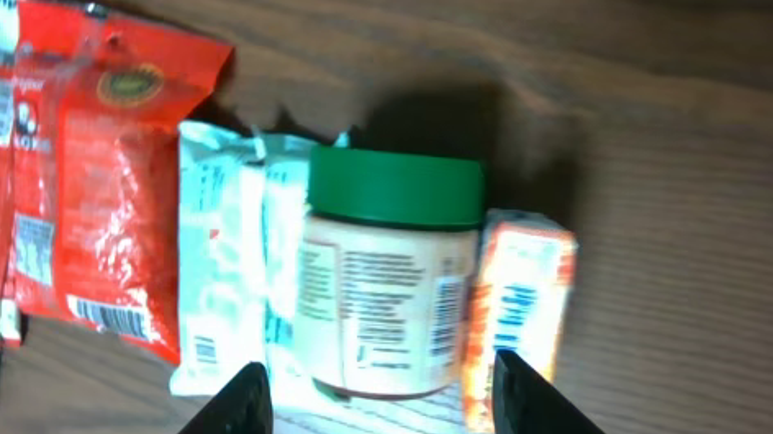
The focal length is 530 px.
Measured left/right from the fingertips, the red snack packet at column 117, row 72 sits 5 in left.
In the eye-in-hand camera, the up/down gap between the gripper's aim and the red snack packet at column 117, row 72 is 1 in up.
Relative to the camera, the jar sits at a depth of 7 in.
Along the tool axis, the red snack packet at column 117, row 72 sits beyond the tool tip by 7 in.
